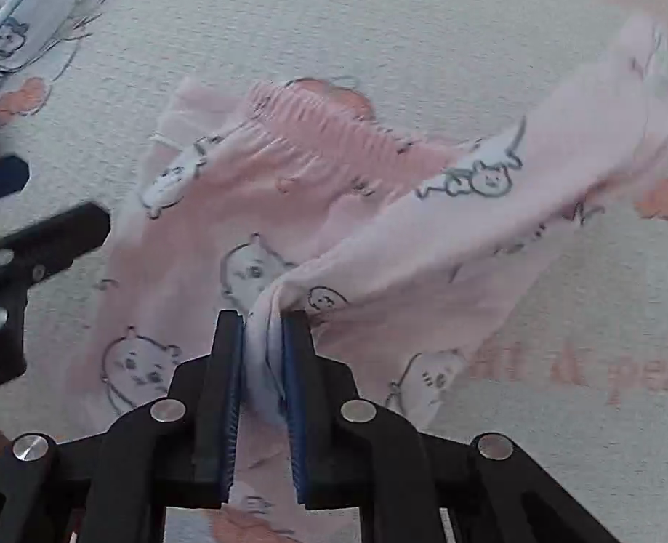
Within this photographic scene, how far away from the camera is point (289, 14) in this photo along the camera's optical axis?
21.0cm

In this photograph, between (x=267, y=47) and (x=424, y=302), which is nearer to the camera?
(x=424, y=302)

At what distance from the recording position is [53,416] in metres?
0.17

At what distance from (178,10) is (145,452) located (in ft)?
0.80

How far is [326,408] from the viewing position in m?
0.09

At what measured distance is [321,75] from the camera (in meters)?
0.20

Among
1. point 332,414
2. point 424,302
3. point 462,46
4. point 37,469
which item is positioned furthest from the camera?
point 462,46

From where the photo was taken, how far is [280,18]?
0.690ft

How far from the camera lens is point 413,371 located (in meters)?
0.14

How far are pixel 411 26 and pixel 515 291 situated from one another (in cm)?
14.4

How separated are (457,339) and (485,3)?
7.07 inches

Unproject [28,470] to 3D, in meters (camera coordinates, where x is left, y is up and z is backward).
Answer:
(0.052, -0.038, -0.061)

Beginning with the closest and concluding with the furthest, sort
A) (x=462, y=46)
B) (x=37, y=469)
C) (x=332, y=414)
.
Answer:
(x=37, y=469)
(x=332, y=414)
(x=462, y=46)

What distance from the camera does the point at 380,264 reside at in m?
0.13

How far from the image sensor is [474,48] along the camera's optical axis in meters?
0.20

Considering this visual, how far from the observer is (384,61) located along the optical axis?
0.652 ft

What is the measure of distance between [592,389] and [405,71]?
165 mm

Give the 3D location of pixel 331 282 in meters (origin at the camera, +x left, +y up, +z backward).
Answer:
(0.001, -0.003, -0.129)

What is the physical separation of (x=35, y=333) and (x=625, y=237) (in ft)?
0.92

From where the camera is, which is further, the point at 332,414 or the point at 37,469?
the point at 332,414

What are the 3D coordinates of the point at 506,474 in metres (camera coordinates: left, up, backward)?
(-0.033, -0.038, -0.073)

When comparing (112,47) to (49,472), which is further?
(112,47)

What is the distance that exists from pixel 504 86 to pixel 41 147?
24.8 cm
